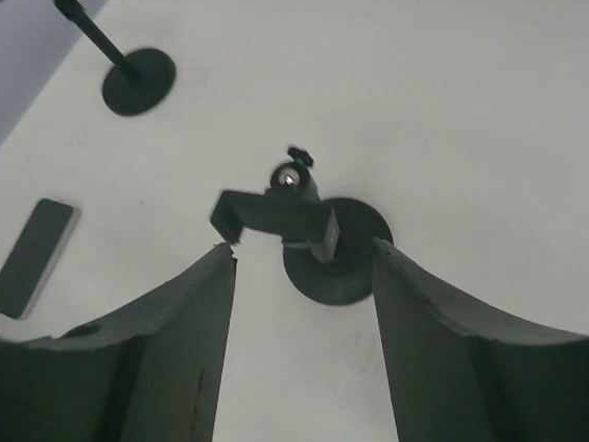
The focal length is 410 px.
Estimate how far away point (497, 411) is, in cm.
5.9
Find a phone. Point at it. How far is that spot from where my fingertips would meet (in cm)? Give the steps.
Where the fingertips would meet: pixel (302, 249), depth ≈ 14.9 cm
Phone: pixel (25, 272), depth ≈ 49.3 cm
Forward = object depth - fingertip depth = 49.3 - 14.9 = 34.4 cm
Right of the fingertips ≈ -34.2 cm
Down from the fingertips ≈ 6.9 cm
Straight-line distance = sqrt(forward^2 + right^2 + down^2) = sqrt(34.4^2 + (-34.2)^2 + 6.9^2) = 49.0 cm
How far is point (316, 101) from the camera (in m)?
0.502
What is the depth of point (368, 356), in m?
0.375
